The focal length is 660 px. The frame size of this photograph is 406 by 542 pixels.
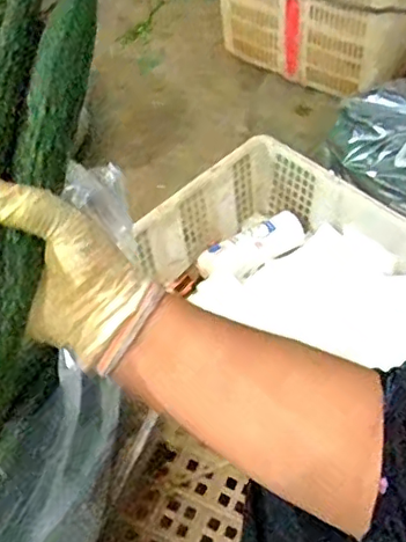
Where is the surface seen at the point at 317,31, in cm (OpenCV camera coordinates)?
(22.7, -47.4, 128.9)

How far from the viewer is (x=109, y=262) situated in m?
0.385

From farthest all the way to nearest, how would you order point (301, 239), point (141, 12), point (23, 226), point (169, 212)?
point (141, 12)
point (301, 239)
point (169, 212)
point (23, 226)

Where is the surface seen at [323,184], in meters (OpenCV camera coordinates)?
(0.194, -0.140, 1.063)

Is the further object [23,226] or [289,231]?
[289,231]

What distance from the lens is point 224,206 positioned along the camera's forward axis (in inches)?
44.71

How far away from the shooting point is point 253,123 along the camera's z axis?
1420 mm

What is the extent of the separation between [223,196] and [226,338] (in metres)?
0.734

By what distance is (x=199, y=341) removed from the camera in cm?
38.8

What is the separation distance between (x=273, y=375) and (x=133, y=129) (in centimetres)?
100.5

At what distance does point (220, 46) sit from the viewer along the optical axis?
59.39 inches

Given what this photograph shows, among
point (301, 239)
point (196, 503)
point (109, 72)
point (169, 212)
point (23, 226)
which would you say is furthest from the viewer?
point (109, 72)

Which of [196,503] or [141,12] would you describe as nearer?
[196,503]

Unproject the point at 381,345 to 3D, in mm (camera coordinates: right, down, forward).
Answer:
(299, 124, 1129)

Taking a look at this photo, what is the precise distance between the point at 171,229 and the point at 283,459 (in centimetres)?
67.8

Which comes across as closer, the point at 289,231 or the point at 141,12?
the point at 289,231

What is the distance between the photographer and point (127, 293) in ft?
1.269

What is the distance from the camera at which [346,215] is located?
1.050 meters

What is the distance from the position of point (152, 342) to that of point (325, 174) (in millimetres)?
729

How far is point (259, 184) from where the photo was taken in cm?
114.6

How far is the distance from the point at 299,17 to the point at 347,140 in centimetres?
32.8

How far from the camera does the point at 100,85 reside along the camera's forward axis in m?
1.290

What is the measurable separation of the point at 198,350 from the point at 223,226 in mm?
779
